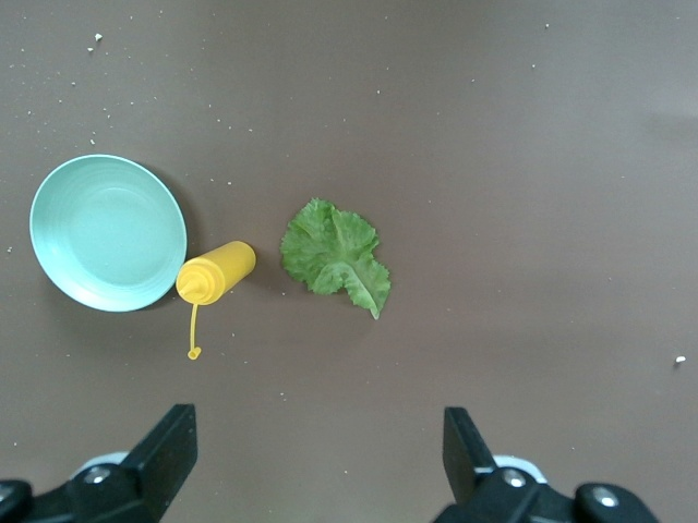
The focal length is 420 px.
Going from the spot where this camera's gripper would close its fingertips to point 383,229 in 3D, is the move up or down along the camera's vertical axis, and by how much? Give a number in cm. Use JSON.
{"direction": "up", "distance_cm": 10.3}

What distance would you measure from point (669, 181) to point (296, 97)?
47.5cm

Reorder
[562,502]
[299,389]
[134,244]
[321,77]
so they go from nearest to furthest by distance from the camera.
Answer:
[562,502], [321,77], [134,244], [299,389]

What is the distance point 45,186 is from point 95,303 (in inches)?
6.12

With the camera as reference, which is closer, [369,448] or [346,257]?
[346,257]

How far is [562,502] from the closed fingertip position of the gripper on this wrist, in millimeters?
88

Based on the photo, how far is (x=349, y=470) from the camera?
0.61 meters

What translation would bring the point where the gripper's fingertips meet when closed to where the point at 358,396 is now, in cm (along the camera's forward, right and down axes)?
(42.5, 2.0, 12.6)

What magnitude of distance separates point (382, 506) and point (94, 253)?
541 millimetres

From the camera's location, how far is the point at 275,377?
58.6 centimetres

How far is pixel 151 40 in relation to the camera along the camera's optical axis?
19.75 inches

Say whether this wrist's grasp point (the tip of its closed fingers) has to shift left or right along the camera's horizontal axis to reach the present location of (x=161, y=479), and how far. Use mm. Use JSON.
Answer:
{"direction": "left", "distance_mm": 45}

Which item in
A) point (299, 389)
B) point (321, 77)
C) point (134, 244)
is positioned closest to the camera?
point (321, 77)

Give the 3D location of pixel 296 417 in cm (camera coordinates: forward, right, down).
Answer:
(59.8, -7.9, 21.9)

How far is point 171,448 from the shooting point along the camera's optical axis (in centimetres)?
12.9

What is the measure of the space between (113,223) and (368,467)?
1.596ft

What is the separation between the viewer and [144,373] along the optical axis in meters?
0.59

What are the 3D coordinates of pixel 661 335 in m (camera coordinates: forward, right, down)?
(0.562, 0.416, 0.096)

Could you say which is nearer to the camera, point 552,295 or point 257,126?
point 257,126

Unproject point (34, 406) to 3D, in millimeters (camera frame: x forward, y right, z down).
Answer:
(604, -459, 208)

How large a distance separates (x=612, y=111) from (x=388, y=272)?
1.100 ft

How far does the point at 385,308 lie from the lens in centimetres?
56.3

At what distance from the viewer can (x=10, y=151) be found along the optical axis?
1.745 feet

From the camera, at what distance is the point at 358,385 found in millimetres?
586

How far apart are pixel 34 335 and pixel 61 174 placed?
0.775ft

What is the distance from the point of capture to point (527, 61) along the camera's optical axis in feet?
1.63
